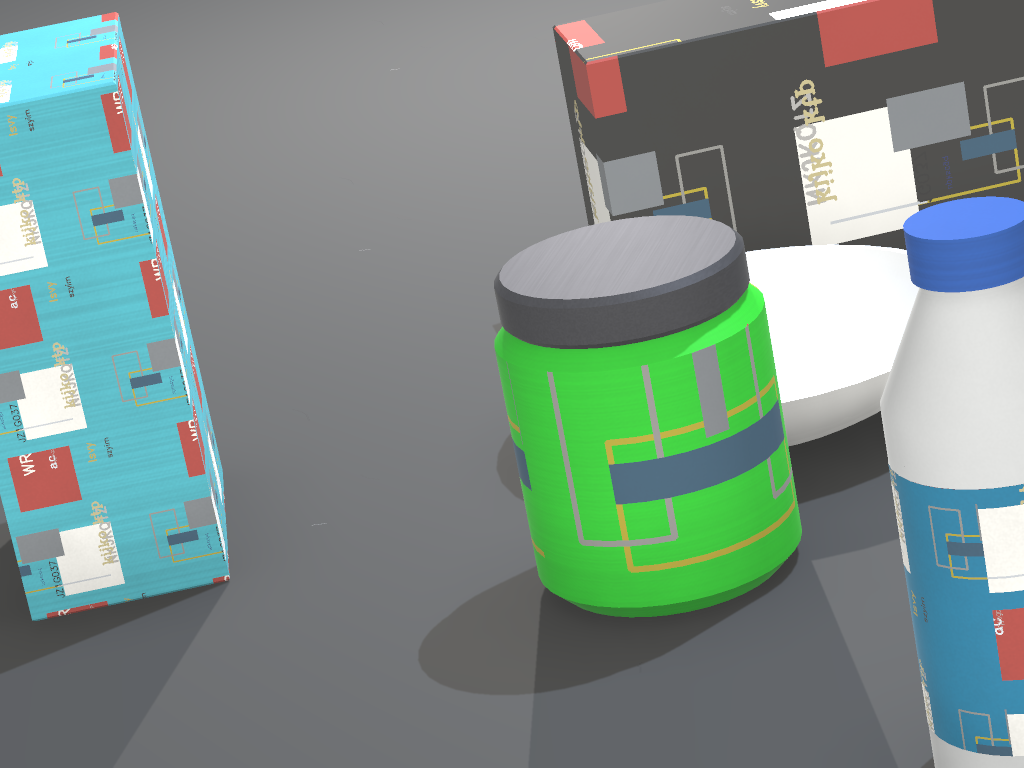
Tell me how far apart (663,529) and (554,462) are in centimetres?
3.6

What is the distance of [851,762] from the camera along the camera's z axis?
2.710ft

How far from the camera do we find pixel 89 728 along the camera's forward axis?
3.050ft

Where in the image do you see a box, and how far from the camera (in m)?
(95, 340), 0.984 m

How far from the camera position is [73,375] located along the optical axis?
0.986m

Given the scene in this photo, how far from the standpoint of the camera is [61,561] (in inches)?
39.59

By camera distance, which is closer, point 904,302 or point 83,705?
point 83,705

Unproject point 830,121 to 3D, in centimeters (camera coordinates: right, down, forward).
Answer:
(11.2, -9.2, 113.9)

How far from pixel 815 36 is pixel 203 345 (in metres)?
0.272

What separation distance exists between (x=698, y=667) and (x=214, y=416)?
0.317 metres

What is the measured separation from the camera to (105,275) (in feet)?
3.206

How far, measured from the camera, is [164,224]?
3.486ft

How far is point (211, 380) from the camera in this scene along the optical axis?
3.932 feet

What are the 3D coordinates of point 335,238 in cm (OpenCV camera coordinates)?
(-7.3, -6.0, 133.9)

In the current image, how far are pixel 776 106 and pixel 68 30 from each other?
0.255m

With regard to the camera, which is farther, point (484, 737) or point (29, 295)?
point (29, 295)

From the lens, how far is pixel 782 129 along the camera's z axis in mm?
1137

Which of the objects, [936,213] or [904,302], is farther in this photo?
[904,302]
